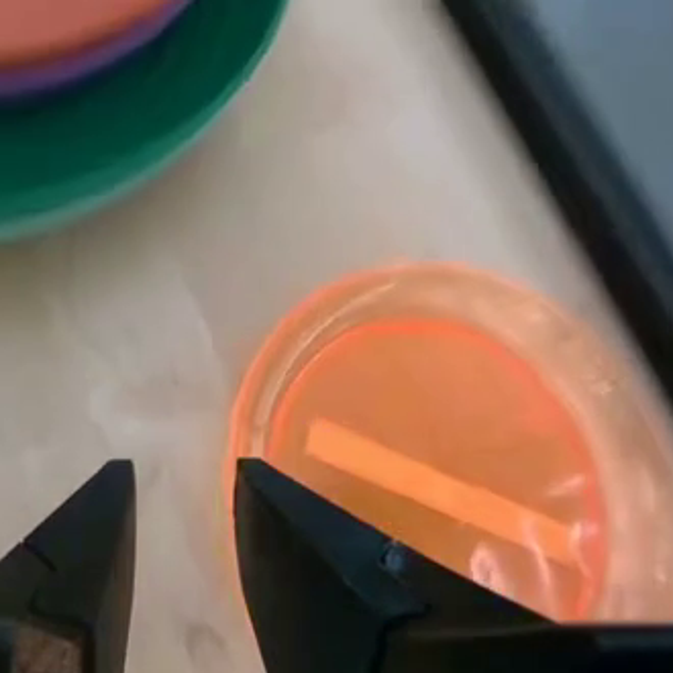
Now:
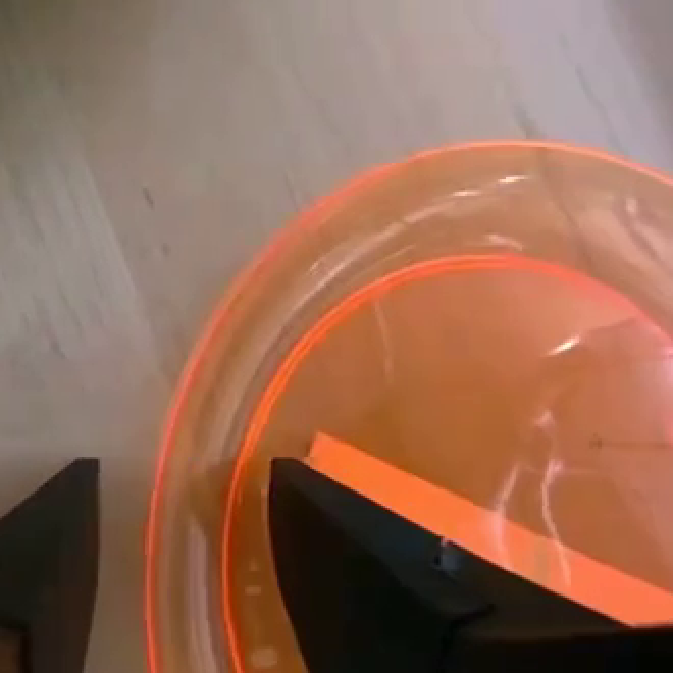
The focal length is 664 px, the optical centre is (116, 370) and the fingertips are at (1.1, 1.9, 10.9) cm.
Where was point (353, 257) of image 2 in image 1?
[331, 321]
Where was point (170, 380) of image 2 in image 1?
[233, 394]
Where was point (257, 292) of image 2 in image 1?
[279, 343]
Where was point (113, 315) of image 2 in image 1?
[203, 358]
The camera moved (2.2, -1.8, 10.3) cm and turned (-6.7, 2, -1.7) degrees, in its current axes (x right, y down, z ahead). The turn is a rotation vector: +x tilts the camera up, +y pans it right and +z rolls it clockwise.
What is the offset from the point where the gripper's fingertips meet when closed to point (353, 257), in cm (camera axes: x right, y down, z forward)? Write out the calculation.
Same point in image 1: (331, 321)
Lens distortion: small
Without the rotation = (331, 321) rotated by (6.7, -2, 1.7) degrees = (311, 249)
Disparity in x = 311 - 353 = -42 px
Pixels from centre = 311 - 116 = 195 px
Depth = (focal length · move right - pixels from centre · move ahead) / disparity = (664 · 2.2 - 195 · 10.3) / (-42) = (1460.8 - 2008.5) / (-42) = -547.7 / (-42) = 13.0 cm
Right of the camera = (x - centre x) · depth / focal length = (353 - 116) · 13.0 / 664 = 4.6 cm
Down from the camera = (y - centre y) · depth / focal length = (257 - 370) · 13.0 / 664 = -2.2 cm
From the fingertips = (right, down, depth) - fingertips = (4.6, -2.2, 13.0) - (1.1, 1.9, 10.9) = (3.5, -4.1, 2.1) cm
Between the fingers? no
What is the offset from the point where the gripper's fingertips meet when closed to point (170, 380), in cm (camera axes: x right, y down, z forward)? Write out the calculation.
Same point in image 1: (233, 394)
Lens distortion: small
Without the rotation = (233, 394) rotated by (6.7, -2, 1.7) degrees = (210, 319)
Disparity in y = 319 - 380 = -61 px
Pixels from centre = 319 - 370 = -51 px
Depth = (focal length · move down - pixels from centre · move ahead) / disparity = (664 · (-1.8) - (-51) · 10.3) / (-61) = (-1195.2 - (-525.3)) / (-61) = -669.9 / (-61) = 11.0 cm
Right of the camera = (x - centre x) · depth / focal length = (170 - 116) · 11.0 / 664 = 0.9 cm
Down from the camera = (y - centre y) · depth / focal length = (380 - 370) · 11.0 / 664 = 0.2 cm
From the fingertips = (right, down, depth) - fingertips = (0.9, 0.2, 11.0) - (1.1, 1.9, 10.9) = (-0.2, -1.7, 0.1) cm
Between the fingers? maybe
